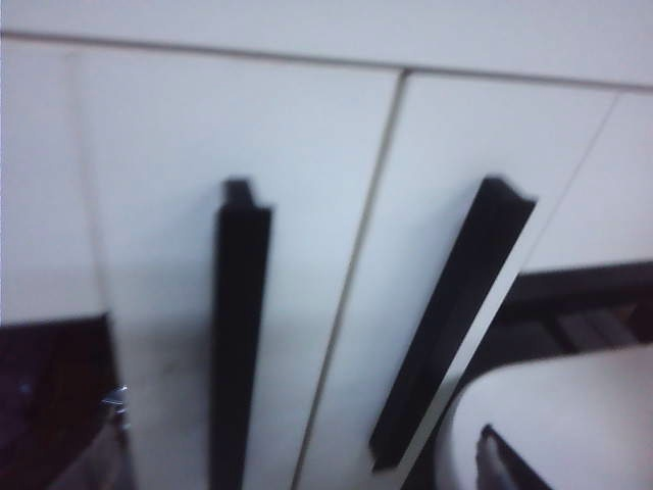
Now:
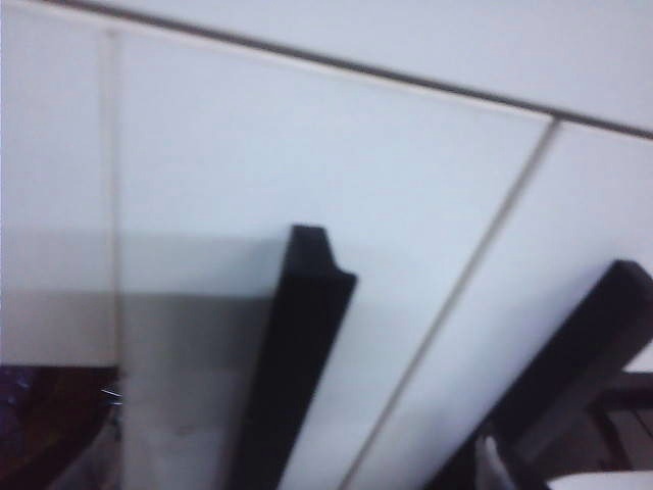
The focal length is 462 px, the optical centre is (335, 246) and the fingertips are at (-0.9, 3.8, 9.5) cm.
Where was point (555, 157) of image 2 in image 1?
[410, 105]
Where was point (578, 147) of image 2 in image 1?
[429, 93]
